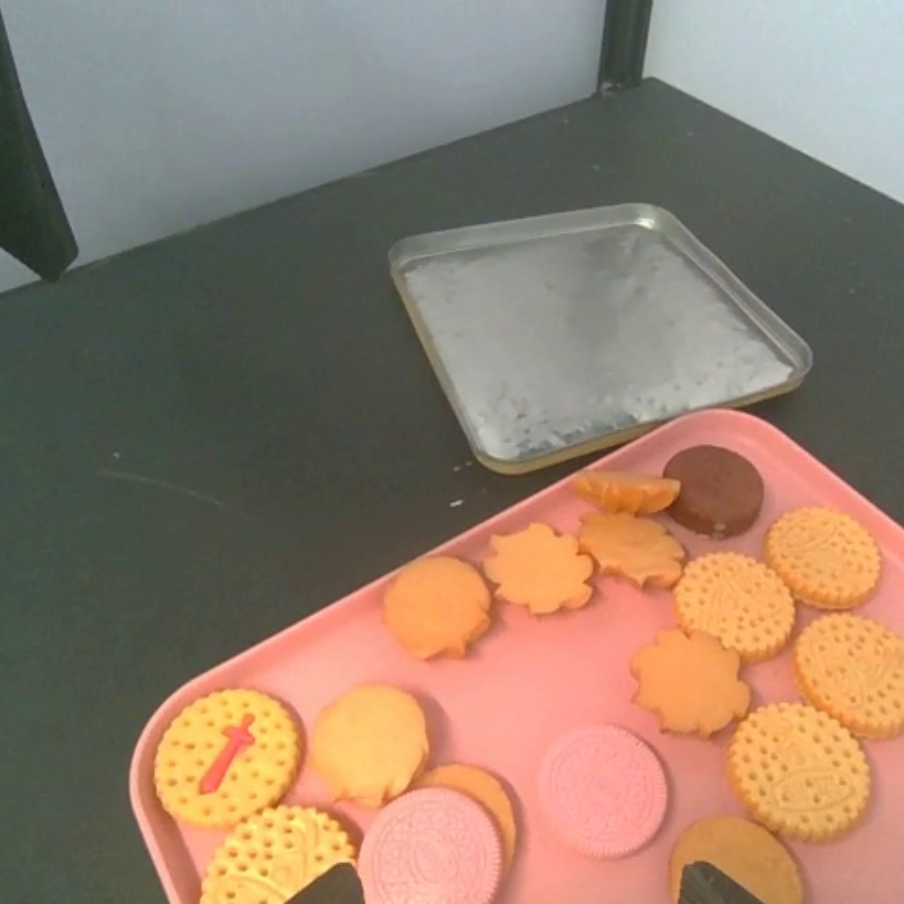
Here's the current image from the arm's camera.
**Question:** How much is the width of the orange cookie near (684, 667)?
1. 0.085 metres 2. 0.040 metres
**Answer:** 2. 0.040 metres

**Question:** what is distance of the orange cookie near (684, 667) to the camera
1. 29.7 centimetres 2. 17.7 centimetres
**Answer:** 1. 29.7 centimetres

